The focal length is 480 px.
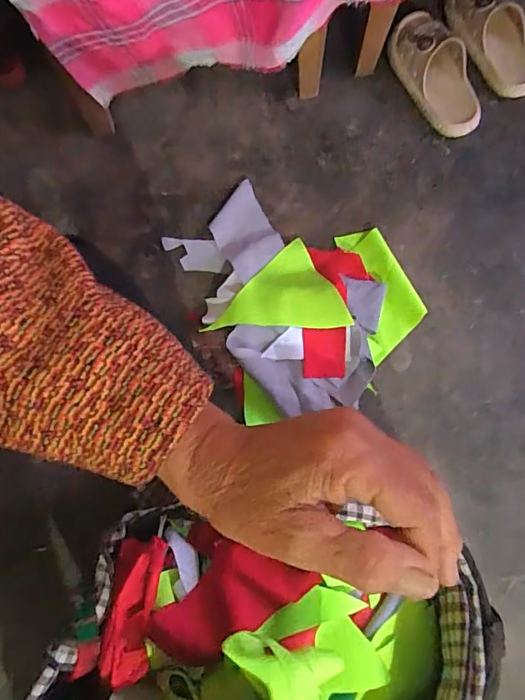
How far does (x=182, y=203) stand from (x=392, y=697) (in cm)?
72.5

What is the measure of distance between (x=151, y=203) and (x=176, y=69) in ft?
0.665

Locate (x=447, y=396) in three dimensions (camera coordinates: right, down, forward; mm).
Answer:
(281, 70, 733)

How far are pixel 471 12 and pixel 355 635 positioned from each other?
92.7cm

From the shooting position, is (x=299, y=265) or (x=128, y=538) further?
(x=299, y=265)

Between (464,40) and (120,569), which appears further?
(464,40)

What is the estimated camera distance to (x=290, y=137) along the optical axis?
0.811 m

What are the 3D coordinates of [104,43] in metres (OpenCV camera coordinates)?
(-0.204, -0.394, 0.621)

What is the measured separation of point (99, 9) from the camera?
0.570m

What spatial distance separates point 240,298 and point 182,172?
26.2 cm

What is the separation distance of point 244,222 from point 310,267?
0.134 m

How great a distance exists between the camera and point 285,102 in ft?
2.657

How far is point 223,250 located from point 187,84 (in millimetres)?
294

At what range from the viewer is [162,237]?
77.7 centimetres

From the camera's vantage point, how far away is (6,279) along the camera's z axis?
0.765ft

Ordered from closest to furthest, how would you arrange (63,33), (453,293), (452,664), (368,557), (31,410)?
(368,557)
(31,410)
(452,664)
(63,33)
(453,293)

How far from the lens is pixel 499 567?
0.681m

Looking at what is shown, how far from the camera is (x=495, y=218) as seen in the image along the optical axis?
30.95 inches

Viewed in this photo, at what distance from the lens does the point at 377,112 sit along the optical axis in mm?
818

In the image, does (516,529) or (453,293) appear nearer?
(516,529)

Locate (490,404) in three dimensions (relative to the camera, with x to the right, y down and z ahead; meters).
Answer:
(0.343, 0.082, 0.726)

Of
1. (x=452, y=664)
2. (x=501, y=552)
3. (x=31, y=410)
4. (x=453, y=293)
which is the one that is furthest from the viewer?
(x=453, y=293)

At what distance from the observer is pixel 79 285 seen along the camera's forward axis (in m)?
0.245
